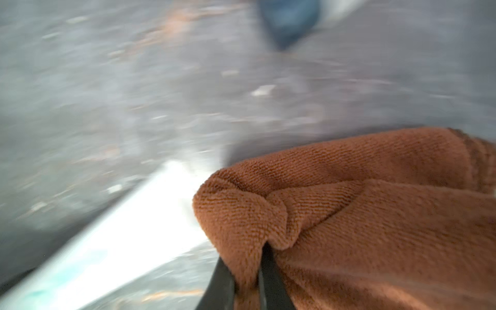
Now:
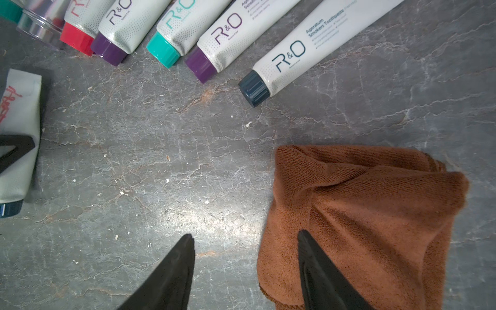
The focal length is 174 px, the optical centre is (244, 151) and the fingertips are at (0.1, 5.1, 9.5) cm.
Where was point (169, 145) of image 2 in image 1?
[109, 127]
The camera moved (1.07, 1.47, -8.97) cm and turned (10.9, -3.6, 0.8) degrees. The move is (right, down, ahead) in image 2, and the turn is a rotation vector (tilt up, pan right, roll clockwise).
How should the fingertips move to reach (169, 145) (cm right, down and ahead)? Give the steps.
In image 1: (109, 127)
Lens distortion: small
With the camera's turn undone = (109, 127) rotated by (-10.9, 3.6, -0.8) degrees = (126, 162)
Shift in x = 126 - 169 = -43 px
Pixels from centre = 126 - 244 = -118 px
Depth = (focal length * move right - pixels from centre * move ahead) / shift = (174 * 1.07 - (-118) * (-8.97)) / (-43) = (186.18 - 1058.46) / (-43) = -872.28 / (-43) = 20.3 cm
Right of the camera = (x - centre x) * depth / focal length = (169 - 244) * 20.3 / 174 = -8.8 cm
Down from the camera = (y - centre y) * depth / focal length = (145 - 151) * 20.3 / 174 = -0.7 cm
Offset = (right, down, depth) - fingertips = (-8.8, -0.7, 20.3) - (0.1, 5.1, 9.5) = (-8.9, -5.8, 10.8) cm
Is that point where the fingertips would close? no
